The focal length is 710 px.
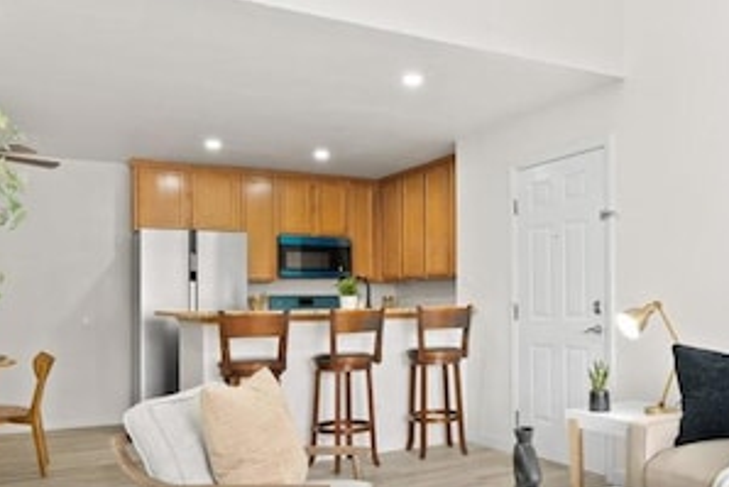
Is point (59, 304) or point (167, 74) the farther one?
point (59, 304)

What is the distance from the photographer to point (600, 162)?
4.32m

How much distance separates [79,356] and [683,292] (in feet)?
17.6

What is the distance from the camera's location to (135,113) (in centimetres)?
532

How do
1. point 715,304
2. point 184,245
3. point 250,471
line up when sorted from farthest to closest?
point 184,245 > point 715,304 > point 250,471

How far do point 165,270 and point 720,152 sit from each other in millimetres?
4712

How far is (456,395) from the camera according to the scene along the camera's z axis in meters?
5.30

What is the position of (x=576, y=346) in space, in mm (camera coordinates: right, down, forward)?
(1379, 669, 4437)

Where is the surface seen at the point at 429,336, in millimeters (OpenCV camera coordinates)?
(506, 710, 5321)

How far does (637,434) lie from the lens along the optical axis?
2993 millimetres

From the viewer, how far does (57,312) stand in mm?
6806

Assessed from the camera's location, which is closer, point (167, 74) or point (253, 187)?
point (167, 74)

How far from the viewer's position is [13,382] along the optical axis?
665 centimetres

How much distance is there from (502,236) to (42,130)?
3547 mm

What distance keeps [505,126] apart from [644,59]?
1369 millimetres

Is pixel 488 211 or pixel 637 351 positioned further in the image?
pixel 488 211

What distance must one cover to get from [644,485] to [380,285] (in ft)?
16.8

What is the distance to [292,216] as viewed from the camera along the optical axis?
24.0ft

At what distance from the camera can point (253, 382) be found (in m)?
2.64

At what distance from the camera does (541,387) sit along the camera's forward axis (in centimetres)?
472

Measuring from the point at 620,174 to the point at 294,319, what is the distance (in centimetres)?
237

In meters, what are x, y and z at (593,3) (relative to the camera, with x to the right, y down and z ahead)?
(1.33, -1.37, 4.07)

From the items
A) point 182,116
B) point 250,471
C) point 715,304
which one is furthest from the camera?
point 182,116
